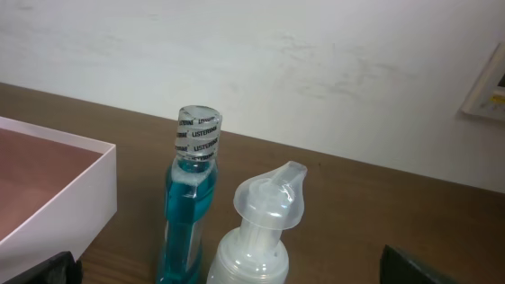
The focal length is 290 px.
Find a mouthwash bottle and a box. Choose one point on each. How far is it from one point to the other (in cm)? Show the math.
Mouthwash bottle: at (193, 171), depth ~ 20.9 cm
Box: at (42, 212), depth ~ 21.8 cm
Gap across the image ~ 11.8 cm
Depth gap = 21.8 - 20.9 = 0.9 cm
Distance = sqrt(gap across the image**2 + depth gap**2) = sqrt(11.8**2 + 0.9**2) = 11.8 cm
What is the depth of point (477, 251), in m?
0.407
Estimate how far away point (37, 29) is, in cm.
59.7
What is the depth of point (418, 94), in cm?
52.4
